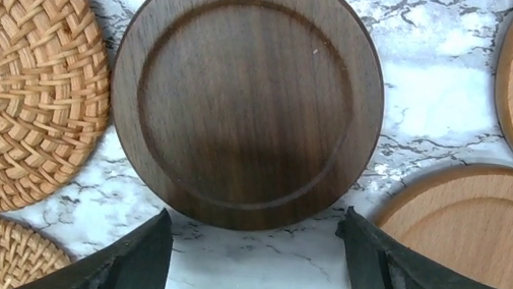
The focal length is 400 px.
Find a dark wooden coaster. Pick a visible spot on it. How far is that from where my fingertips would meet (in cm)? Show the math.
Where the fingertips would meet: pixel (257, 225), depth ≈ 14.9 cm
Dark wooden coaster: pixel (247, 89), depth ≈ 12.9 cm
Forward = object depth - fingertip depth = 12.9 - 14.9 = -2.0 cm
Right of the fingertips ≈ -0.3 cm
Down from the fingertips ≈ -4.6 cm
Total distance = √(forward² + right² + down²) = √((-2.0)² + (-0.3)² + (-4.6)²) = 5.0 cm
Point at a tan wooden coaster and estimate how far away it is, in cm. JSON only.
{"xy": [493, 223], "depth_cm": 14.5}
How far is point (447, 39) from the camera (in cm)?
12.9
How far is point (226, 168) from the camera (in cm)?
13.8
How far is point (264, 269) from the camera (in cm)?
16.0
